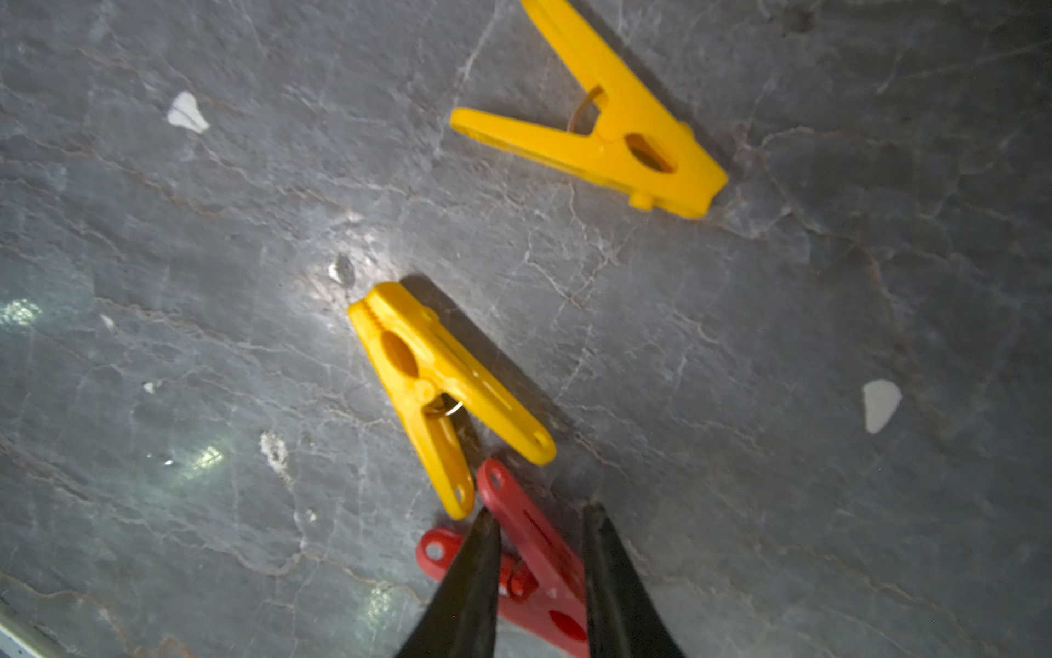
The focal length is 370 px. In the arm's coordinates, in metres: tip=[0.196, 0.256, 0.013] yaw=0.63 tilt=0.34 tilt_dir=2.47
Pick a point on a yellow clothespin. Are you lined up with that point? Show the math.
Yellow clothespin: pixel (425, 366)
Where the gripper would land: (535, 530)
Gap right in the picture ≈ -0.026 m
Gap up in the picture ≈ 0.041 m
Picture right, in the arm's axes = (cos(yaw), sin(yaw)) = (cos(0.63), sin(0.63)) = (0.808, 0.589)
Picture up, in the arm's axes = (-sin(yaw), cos(yaw)) = (-0.589, 0.808)
Move = gap right · picture right + gap up · picture up = -0.026 · (0.808, 0.589) + 0.041 · (-0.589, 0.808) = (-0.045, 0.018) m
New position = tip + move = (0.196, 0.256) + (-0.045, 0.018) = (0.151, 0.274) m
Length of the move = √((-0.045)² + 0.018²) = 0.048 m
Lined up (within 0.02 m)? 0.048 ≥ 0.02, so no
